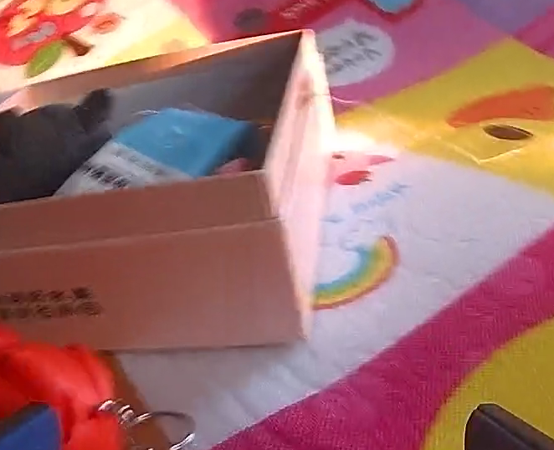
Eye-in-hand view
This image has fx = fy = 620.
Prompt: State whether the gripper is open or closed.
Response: It is open.

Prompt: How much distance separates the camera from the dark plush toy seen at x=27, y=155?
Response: Roughly 0.284m.

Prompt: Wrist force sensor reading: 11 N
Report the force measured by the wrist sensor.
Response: The wrist sensor measures a force of 11 N.

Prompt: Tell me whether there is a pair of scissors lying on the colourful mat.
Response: No, there are no scissors on the mat.

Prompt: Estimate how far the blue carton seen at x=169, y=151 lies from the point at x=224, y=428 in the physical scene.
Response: The distance is about 0.133m.

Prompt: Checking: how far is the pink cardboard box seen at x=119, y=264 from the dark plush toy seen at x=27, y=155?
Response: My estimate is 0.109m.

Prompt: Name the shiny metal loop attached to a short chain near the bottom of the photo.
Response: A key ring

